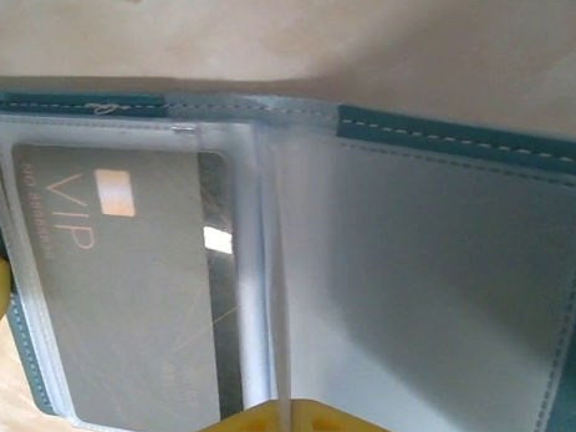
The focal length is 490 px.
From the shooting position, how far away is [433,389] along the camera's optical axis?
122 mm

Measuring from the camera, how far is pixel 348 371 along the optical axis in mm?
126

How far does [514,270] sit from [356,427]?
2.14 inches

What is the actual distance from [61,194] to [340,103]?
69 mm

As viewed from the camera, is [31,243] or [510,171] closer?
[510,171]

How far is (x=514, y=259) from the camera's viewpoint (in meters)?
0.106

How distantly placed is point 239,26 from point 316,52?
0.057 ft

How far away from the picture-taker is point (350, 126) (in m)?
0.106

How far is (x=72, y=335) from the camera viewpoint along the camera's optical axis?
0.135 meters

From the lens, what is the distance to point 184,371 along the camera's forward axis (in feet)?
0.430

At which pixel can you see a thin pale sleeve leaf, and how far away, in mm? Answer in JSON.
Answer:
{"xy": [279, 284], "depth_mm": 121}

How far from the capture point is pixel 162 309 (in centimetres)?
12.5

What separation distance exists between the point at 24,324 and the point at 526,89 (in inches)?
5.61

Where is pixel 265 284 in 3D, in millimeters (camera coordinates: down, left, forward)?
(17, 5, 119)

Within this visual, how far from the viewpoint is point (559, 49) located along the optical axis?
0.094 meters

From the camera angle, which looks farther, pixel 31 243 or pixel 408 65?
pixel 31 243

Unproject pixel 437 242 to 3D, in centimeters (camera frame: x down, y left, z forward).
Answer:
(0.6, -3.3, 10.9)
